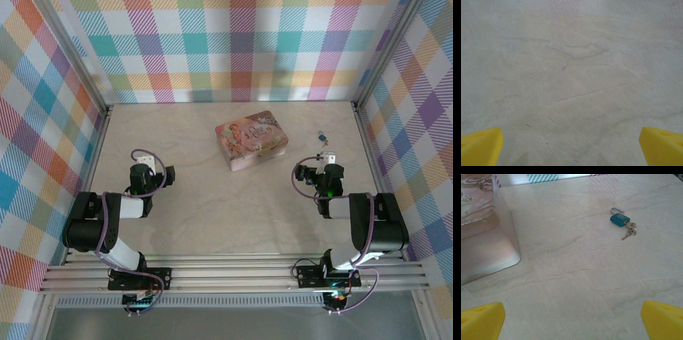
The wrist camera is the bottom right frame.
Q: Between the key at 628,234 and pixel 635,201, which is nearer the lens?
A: The key at 628,234
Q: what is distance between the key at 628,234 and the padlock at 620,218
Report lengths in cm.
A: 3.4 centimetres
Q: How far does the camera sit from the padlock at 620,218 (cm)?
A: 23.4 centimetres
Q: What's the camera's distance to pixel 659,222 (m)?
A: 0.233 metres
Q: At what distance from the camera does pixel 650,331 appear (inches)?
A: 3.3 inches
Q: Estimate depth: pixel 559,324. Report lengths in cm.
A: 14.8 centimetres
